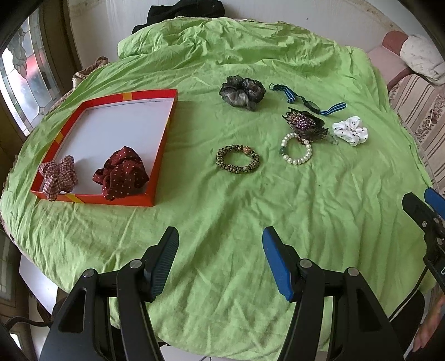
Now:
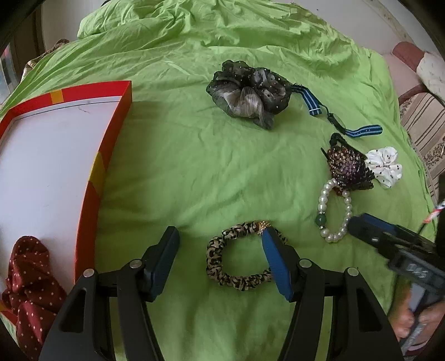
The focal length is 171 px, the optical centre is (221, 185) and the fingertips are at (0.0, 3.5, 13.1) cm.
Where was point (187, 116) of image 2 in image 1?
[209, 107]
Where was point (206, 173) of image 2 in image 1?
[217, 128]
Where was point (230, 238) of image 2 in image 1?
[228, 149]
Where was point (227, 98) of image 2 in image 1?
[229, 96]
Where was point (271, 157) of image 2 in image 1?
[252, 122]
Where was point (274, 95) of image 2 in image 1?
[254, 92]
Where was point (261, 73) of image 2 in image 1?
[246, 81]
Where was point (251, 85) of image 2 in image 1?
[242, 88]
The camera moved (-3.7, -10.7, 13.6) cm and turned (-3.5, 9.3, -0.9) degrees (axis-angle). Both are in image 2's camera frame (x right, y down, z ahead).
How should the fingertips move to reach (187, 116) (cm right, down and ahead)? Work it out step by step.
In image 1: (209, 107)
Lens distortion: too large to triangulate
Depth: about 17.1 cm
Right of the camera: about -3.6 cm
Down from the camera: about -7.4 cm
Offset = (right, down, depth) - fingertips = (-3.6, -7.4, 17.1) - (0.0, 3.5, 13.1) = (-3.6, -10.9, 4.0) cm
Between the fingers? no
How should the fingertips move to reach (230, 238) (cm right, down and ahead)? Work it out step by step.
In image 1: (228, 149)
Lens distortion: small
Without the rotation = (228, 149) rotated by (3.5, -9.3, 0.9) degrees = (201, 138)
Disparity in y = 138 - 238 = -100 px
Pixels from centre = 138 - 185 = -47 px
Depth = (focal length * move down - pixels from centre * move ahead) / disparity = (171 * (-10.7) - (-47) * 13.6) / (-100) = (-1829.7 - (-639.2)) / (-100) = -1190.5 / (-100) = 11.9 cm
Right of the camera = (x - centre x) * depth / focal length = (230 - 221) * 11.9 / 171 = 0.6 cm
Down from the camera = (y - centre y) * depth / focal length = (238 - 185) * 11.9 / 171 = 3.7 cm
Offset = (right, down, depth) - fingertips = (0.6, 3.7, 11.9) - (0.0, 3.5, 13.1) = (0.6, 0.2, -1.2) cm
Between the fingers? yes
